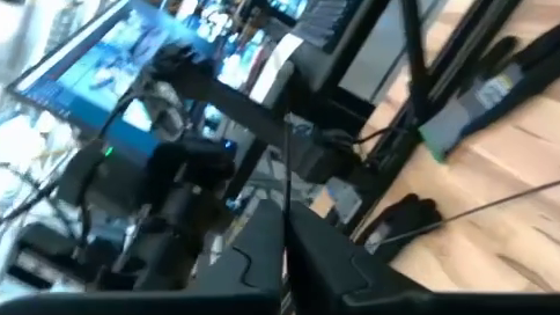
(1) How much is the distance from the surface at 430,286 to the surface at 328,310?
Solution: ~44.7 cm
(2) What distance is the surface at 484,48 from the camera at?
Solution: Approximately 55.7 cm.
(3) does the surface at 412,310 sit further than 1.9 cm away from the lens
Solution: yes
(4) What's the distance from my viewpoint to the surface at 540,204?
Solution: Roughly 38.6 cm.
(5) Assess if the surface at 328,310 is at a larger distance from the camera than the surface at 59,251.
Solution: no
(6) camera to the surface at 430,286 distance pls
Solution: Approximately 46.1 cm.
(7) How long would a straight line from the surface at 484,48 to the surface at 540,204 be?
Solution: About 26.9 cm apart.
